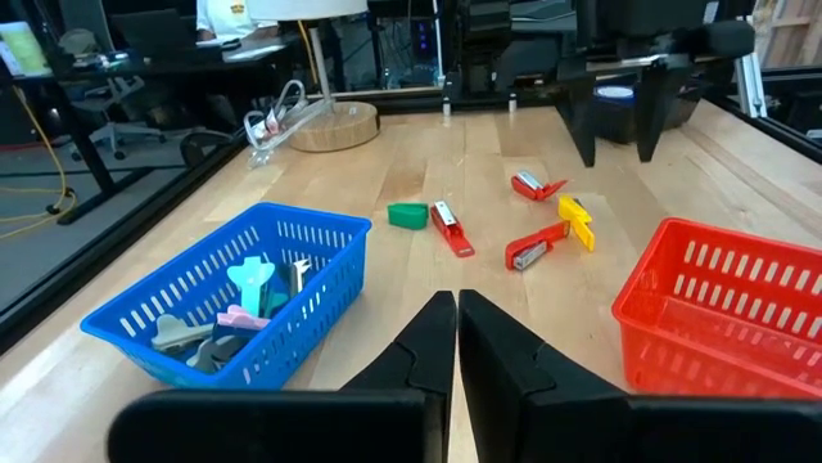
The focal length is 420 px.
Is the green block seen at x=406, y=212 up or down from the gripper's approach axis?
In the gripper frame, the vertical direction toward the green block seen at x=406, y=212 is down.
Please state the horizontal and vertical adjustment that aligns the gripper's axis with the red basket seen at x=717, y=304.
In gripper coordinates, pointing the fingers straight at the red basket seen at x=717, y=304 calls for a shift of 0.19 metres to the right and 0.08 metres down.
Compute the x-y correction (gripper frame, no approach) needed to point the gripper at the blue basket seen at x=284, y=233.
Go 0.12 metres to the left and 0.06 metres down.
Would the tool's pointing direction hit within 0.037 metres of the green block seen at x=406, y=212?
no
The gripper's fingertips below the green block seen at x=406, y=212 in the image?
Yes.
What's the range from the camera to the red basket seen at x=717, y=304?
Somewhere near 0.28 metres.
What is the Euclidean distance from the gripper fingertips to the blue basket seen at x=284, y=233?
0.27 metres.
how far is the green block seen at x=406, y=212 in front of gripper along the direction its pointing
Roughly 0.29 metres ahead of the tips.
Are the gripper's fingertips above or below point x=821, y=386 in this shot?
In the shot, the gripper's fingertips are above point x=821, y=386.
